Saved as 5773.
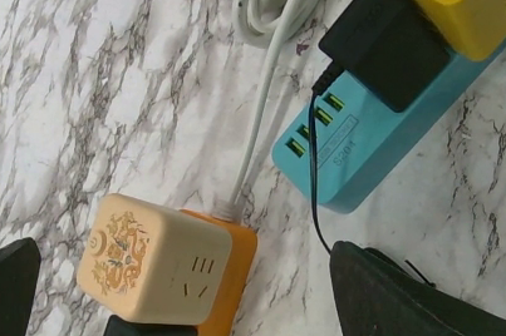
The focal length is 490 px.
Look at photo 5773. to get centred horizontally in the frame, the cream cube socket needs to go right.
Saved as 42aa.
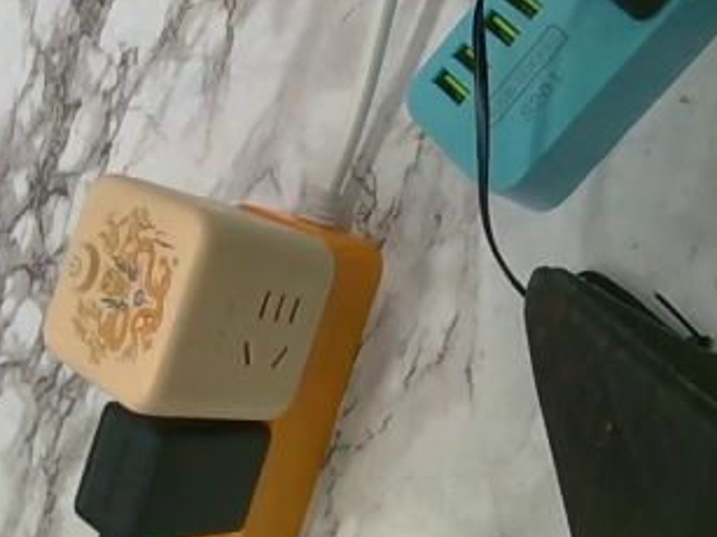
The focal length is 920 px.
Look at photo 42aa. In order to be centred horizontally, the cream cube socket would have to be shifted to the right.
